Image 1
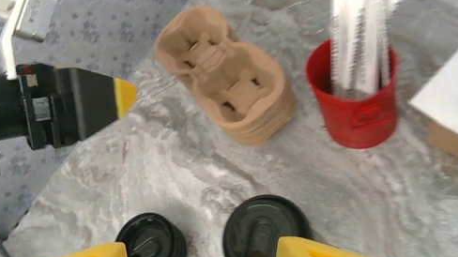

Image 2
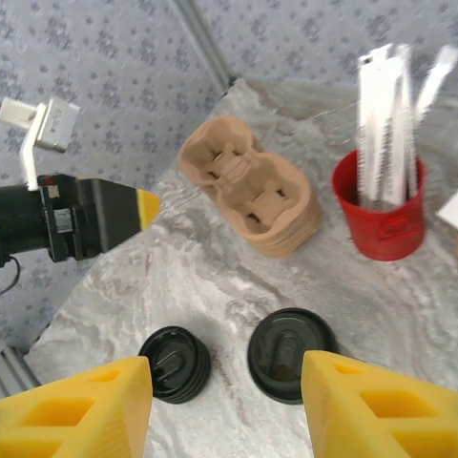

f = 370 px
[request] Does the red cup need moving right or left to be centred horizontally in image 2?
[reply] left
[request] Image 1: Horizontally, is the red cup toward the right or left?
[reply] right
